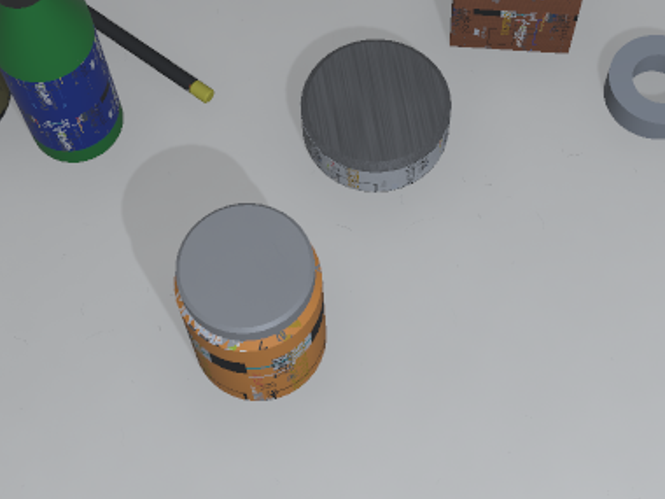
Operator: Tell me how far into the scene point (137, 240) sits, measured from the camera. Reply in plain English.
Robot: Point (137, 240) is at a depth of 75.5 cm.
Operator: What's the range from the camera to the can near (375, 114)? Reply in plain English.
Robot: The range from the camera to the can near (375, 114) is 74.3 cm.
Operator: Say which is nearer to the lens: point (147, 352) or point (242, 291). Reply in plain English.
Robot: Of point (242, 291) and point (147, 352), the one nearer the lens is point (242, 291).
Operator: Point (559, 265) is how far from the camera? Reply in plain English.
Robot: The range from the camera to point (559, 265) is 74.4 cm.
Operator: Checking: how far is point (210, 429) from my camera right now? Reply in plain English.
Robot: The z-distance from the camera to point (210, 429) is 71.2 cm.
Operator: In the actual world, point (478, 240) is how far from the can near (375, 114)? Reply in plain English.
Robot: The distance from point (478, 240) to the can near (375, 114) is 9.1 cm.
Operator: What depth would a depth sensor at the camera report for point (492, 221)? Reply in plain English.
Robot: The estimated depth of point (492, 221) from the camera is 75.4 cm.
